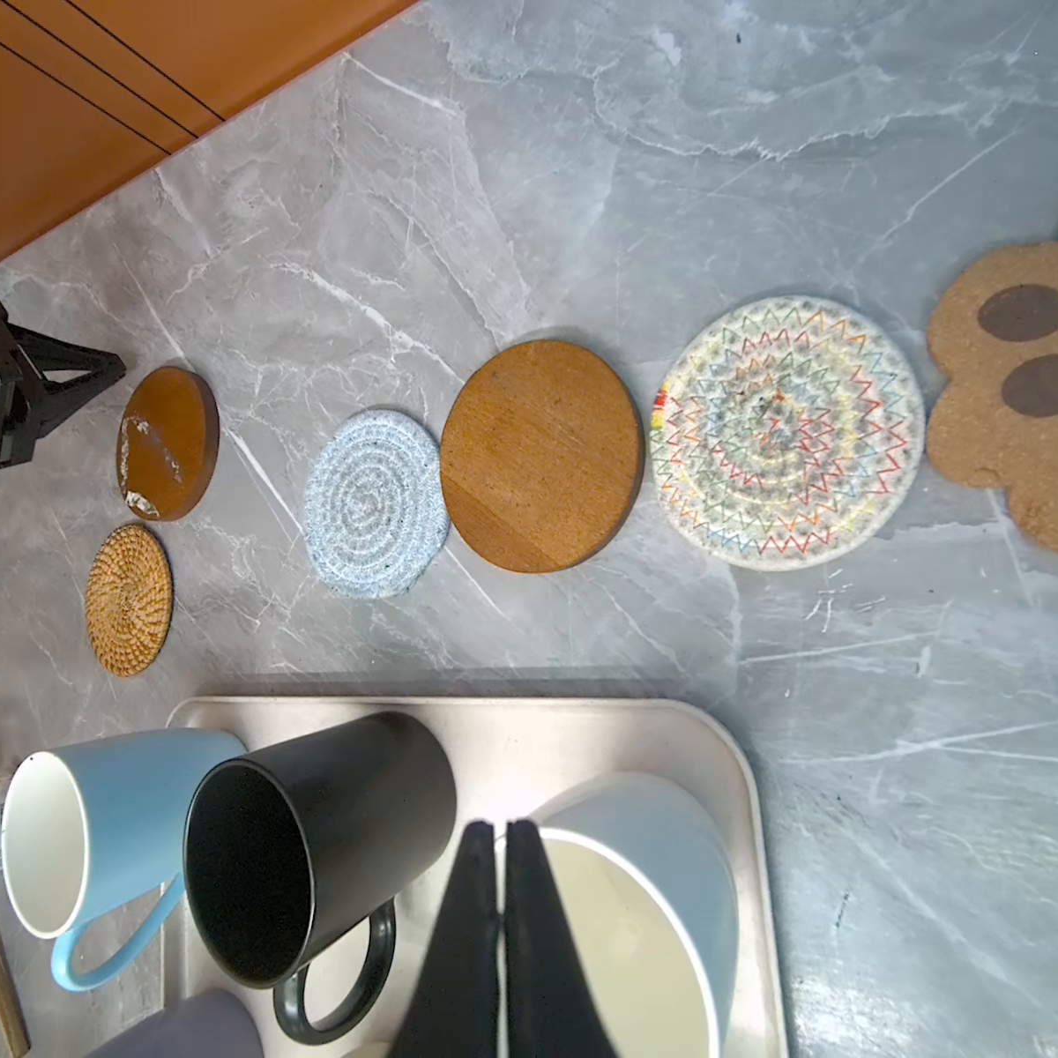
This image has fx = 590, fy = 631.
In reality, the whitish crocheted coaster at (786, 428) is 0.10m wide.
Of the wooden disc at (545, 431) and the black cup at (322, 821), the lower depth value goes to the black cup.
